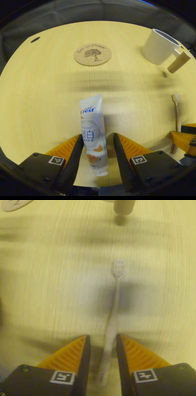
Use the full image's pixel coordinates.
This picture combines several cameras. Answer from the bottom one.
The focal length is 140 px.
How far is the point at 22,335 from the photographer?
0.150m

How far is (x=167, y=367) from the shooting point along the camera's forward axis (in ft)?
0.241

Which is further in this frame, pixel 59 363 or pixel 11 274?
pixel 11 274

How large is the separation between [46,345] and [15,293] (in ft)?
0.265

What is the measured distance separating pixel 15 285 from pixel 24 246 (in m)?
0.057

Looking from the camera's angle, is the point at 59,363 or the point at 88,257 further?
the point at 88,257

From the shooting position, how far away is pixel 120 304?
140mm

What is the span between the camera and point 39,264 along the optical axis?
0.142 metres

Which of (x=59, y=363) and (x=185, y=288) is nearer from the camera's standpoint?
(x=59, y=363)

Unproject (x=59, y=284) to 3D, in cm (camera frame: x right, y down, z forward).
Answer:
(-4.2, -1.6, 14.3)

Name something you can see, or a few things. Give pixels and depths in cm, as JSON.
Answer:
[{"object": "light wooden desktop", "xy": [190, 285], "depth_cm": 13.4}, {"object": "pale slim toothbrush", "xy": [112, 319], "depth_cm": 14.1}]

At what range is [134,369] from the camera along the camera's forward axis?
0.085 m

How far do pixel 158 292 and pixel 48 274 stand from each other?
4.89 inches

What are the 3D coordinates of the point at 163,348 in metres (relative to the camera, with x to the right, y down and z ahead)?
(0.077, 0.073, 0.141)

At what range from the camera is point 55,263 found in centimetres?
14.1

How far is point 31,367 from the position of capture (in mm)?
76

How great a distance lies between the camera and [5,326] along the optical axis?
5.94 inches

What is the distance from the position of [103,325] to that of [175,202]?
21.8 centimetres
